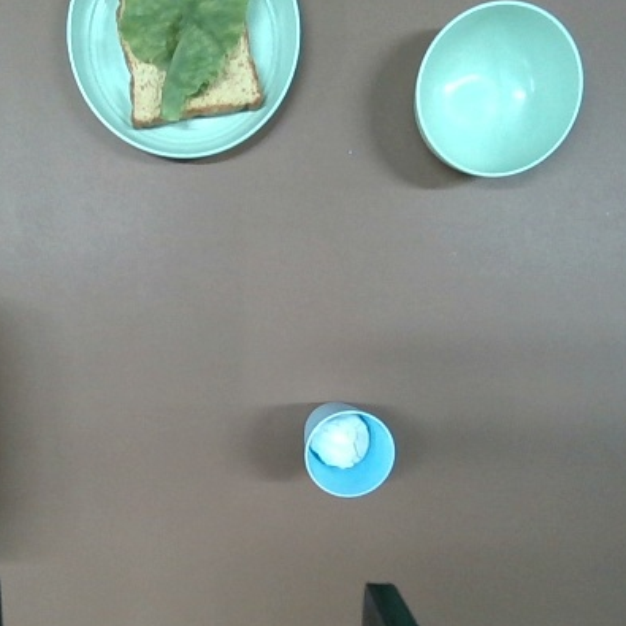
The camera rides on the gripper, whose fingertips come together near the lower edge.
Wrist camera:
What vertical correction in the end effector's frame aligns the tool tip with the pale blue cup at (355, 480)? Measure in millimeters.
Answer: 58 mm down
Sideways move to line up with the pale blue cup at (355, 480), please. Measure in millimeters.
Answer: 129 mm to the right
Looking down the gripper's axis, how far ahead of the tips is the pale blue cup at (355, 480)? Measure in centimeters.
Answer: 38.1 cm
